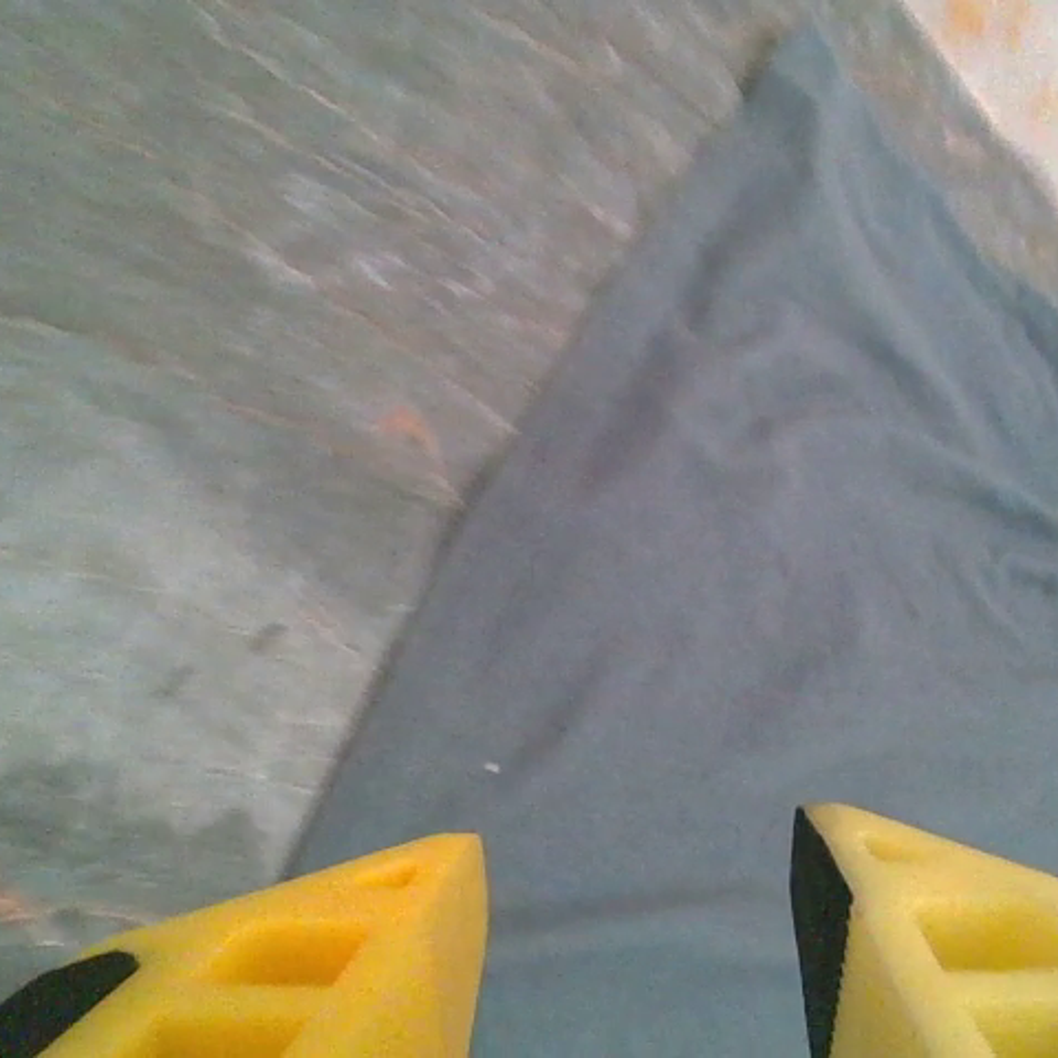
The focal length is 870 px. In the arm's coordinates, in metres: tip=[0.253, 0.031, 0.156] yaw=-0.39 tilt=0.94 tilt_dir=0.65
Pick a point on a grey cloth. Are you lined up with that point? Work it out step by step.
Grey cloth: pixel (825, 534)
Going straight down, the gripper lands at: (295, 833)
Offset right in the image ≈ 0.190 m
Offset up in the image ≈ 0.109 m
Image right, in the arm's axes = (cos(yaw), sin(yaw)) = (cos(-0.39), sin(-0.39)) = (0.925, -0.380)
Image up, in the arm's axes = (-sin(yaw), cos(yaw)) = (0.380, 0.925)
Move = offset right × image right + offset up × image up = 0.190 × (0.925, -0.380) + 0.109 × (0.380, 0.925) = (0.217, 0.029) m
Goal = tip + move = (0.253, 0.031) + (0.217, 0.029) = (0.470, 0.060) m
Length of the move = √(0.217² + 0.029²) = 0.219 m
Lined up (within 0.02 m)? 0.219 ≥ 0.02, so no
